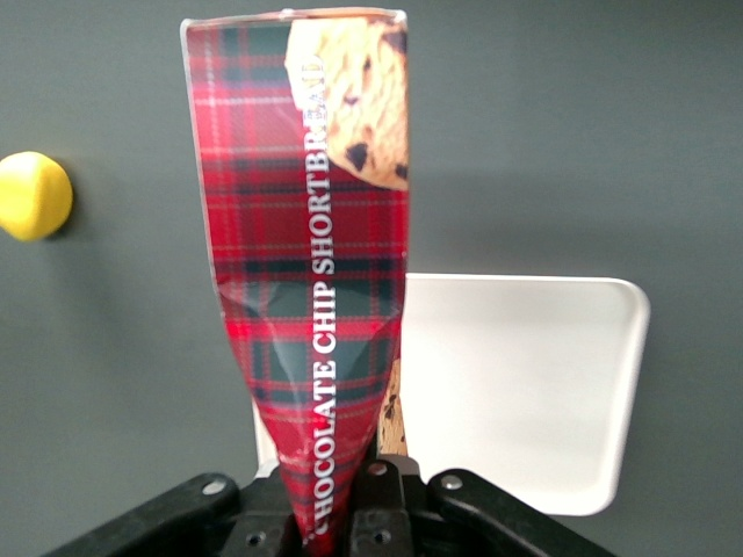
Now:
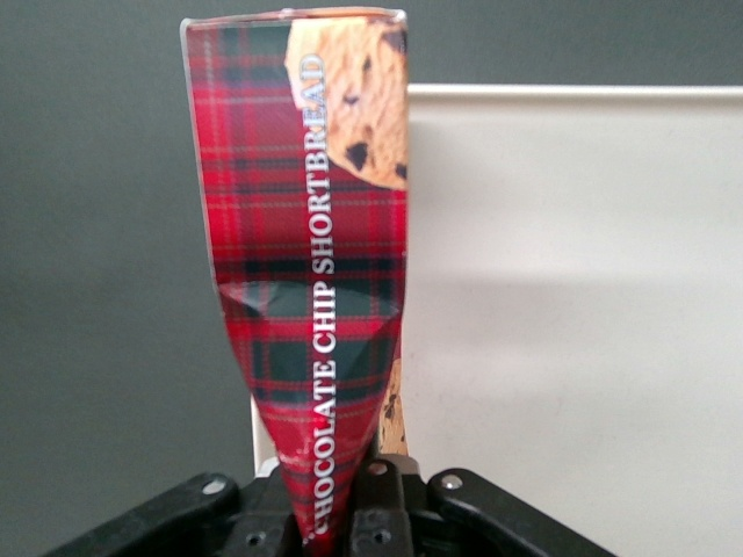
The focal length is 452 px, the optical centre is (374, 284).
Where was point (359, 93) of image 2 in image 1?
moved
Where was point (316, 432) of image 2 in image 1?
moved
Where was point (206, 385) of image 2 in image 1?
[220, 375]
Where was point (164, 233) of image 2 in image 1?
[200, 309]
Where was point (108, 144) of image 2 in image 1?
[174, 271]
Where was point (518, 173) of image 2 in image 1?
hidden
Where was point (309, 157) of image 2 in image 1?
moved
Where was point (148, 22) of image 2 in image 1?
[190, 223]
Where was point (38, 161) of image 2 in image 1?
[145, 278]
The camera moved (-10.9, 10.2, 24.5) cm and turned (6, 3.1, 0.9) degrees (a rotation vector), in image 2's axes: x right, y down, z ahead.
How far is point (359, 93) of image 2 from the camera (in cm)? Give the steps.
In image 1: it moved, so can't triangulate
Estimated depth ≈ 8.1 cm
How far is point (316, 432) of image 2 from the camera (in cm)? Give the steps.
In image 1: it moved, so can't triangulate
Estimated depth ≈ 8.8 cm
